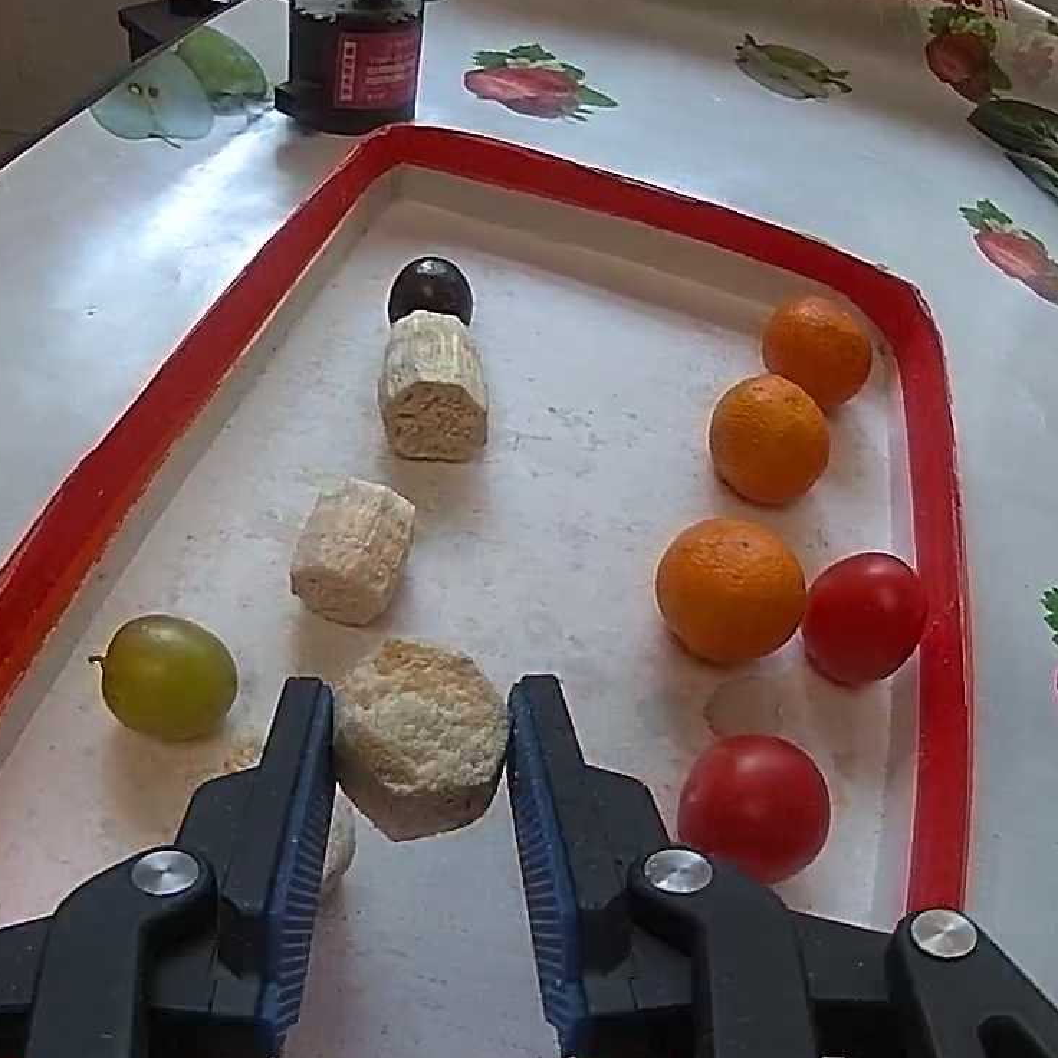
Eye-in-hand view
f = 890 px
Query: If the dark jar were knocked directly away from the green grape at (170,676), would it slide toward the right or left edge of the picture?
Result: Right.
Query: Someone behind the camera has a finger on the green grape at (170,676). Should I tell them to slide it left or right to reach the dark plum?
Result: Right.
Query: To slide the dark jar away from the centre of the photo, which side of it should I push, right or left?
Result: Right.
